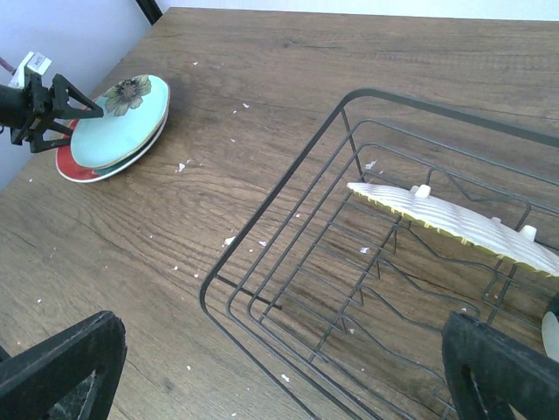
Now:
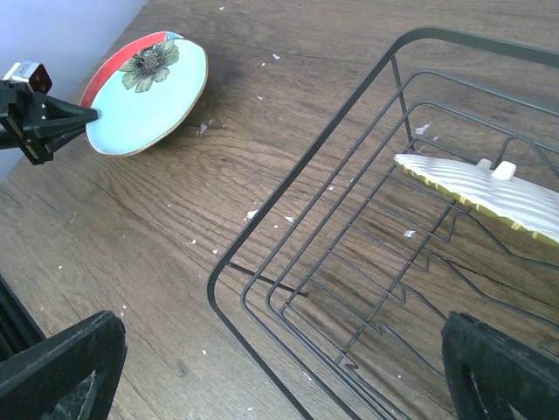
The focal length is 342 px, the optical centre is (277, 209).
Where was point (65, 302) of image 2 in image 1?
[44, 334]
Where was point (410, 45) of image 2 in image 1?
[356, 99]
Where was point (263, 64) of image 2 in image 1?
[234, 111]
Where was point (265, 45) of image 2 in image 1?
[236, 95]
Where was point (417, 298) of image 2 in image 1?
[374, 302]
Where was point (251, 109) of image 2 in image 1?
[225, 150]
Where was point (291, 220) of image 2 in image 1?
[264, 244]
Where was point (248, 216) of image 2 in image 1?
[226, 243]
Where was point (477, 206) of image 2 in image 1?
[402, 213]
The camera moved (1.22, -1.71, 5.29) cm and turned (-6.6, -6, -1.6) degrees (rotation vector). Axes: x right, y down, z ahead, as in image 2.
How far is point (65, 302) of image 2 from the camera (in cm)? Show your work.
Match in image 1: (44, 334)
Lens distortion: small
Corrected for the turn = (44, 334) rotated by (6.6, 6, 1.6) degrees = (97, 279)
Parallax in x = 97 - 65 = 32 px
Pixels from centre = 97 - 277 = -180 px
Depth = (focal length * move right - pixels from centre * move ahead) / parallax = (342 * 1.22 - (-180) * 5.29) / 32 = (417.24 - (-952.2)) / 32 = 1369.44 / 32 = 42.8 cm
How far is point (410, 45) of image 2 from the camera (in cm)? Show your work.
Match in image 1: (356, 99)
Lens distortion: small
Corrected for the turn = (356, 99) rotated by (6.6, 6, 1.6) degrees = (403, 52)
Parallax in x = 403 - 410 = -7 px, too small to triangulate
Depth: about 39.0 cm
